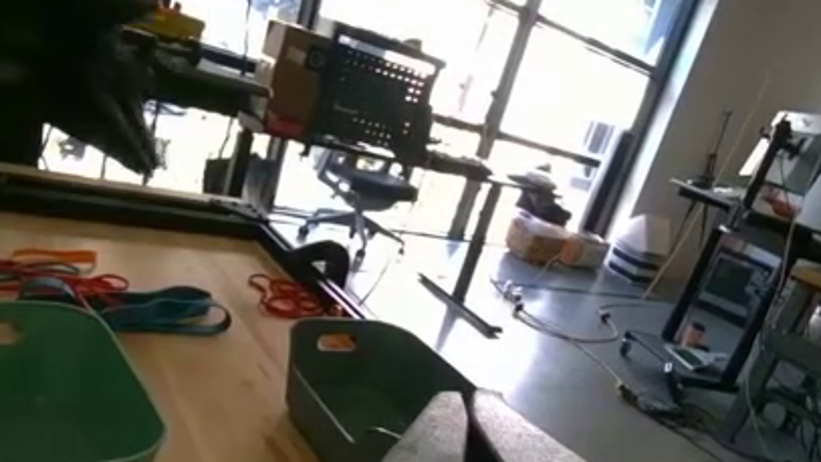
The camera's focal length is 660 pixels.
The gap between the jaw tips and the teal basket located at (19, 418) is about 34.1 cm.
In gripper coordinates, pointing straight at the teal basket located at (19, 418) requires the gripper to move down.
